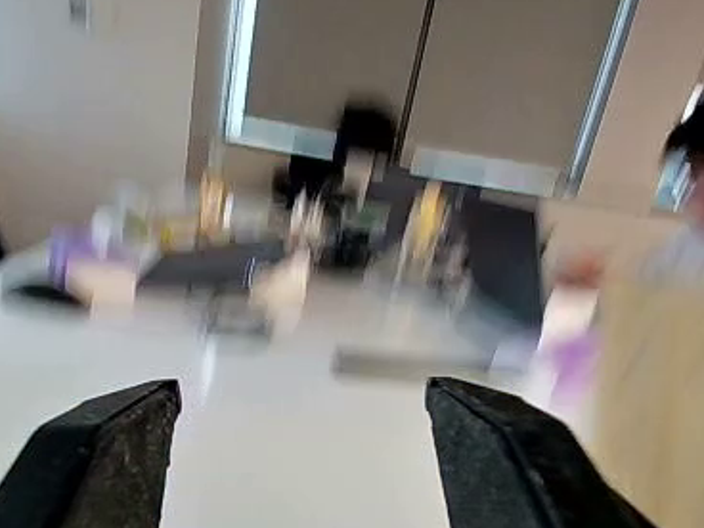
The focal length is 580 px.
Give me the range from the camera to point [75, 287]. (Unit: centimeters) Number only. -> 71.7
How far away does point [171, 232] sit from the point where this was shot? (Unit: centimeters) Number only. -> 113.6
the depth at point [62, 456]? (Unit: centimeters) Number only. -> 6.2
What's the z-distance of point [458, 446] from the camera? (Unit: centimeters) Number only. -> 8.6
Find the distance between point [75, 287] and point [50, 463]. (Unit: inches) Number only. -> 28.7
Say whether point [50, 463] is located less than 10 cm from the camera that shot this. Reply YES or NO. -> YES
